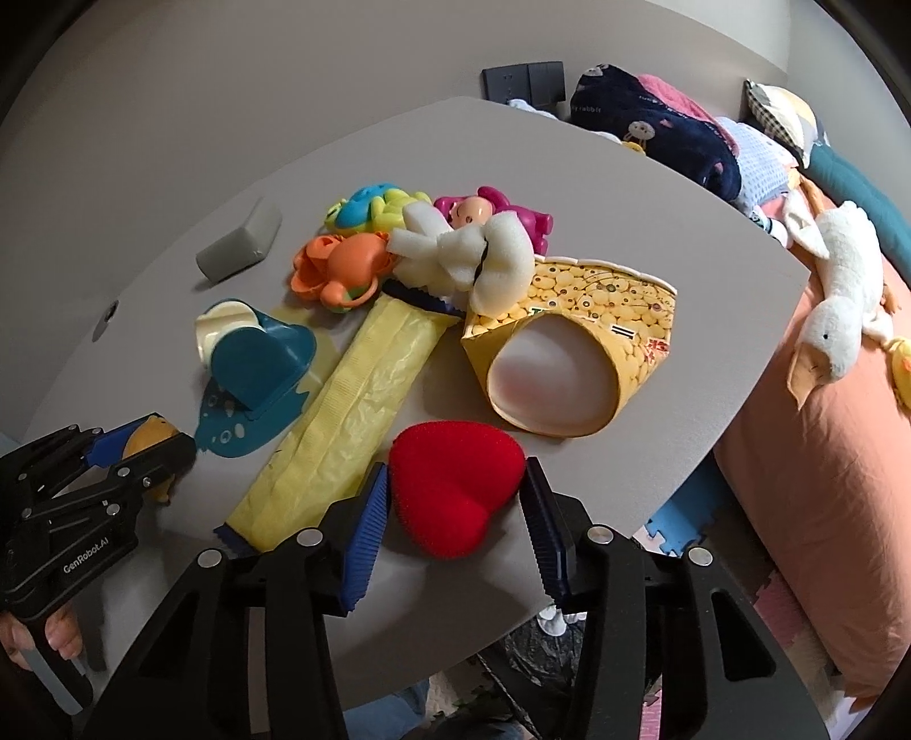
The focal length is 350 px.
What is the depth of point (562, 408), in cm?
12.2
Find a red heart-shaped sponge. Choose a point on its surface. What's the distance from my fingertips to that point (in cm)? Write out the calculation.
Where the fingertips would meet: at (458, 479), depth ≈ 12.9 cm
Red heart-shaped sponge: at (454, 473), depth ≈ 10.6 cm
Ahead = object depth - fingertip depth = 10.6 - 12.9 = -2.3 cm
Right of the fingertips ≈ -0.1 cm
Down from the fingertips ≈ -0.8 cm
Distance = √(ahead² + right² + down²) = √((-2.3)² + (-0.1)² + (-0.8)²) = 2.4 cm
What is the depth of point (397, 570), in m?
0.120
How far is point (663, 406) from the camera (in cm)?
13.4
